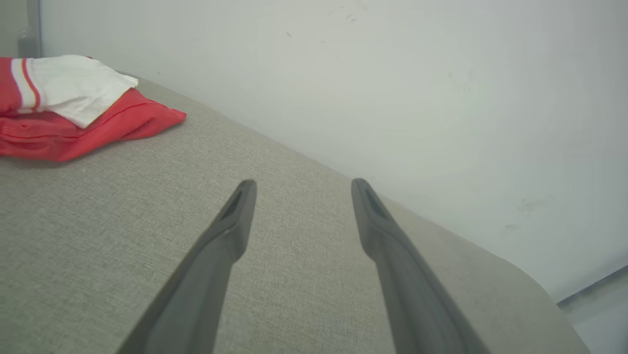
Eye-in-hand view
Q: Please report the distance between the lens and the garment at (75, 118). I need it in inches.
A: ~9.4 inches
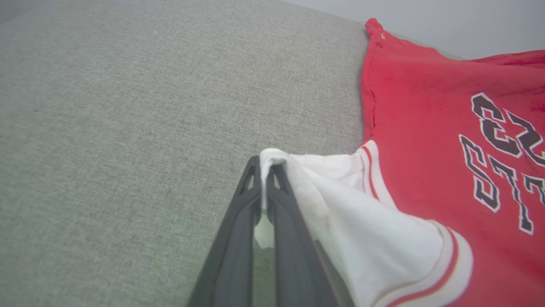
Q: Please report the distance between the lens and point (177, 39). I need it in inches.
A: ~8.3 inches
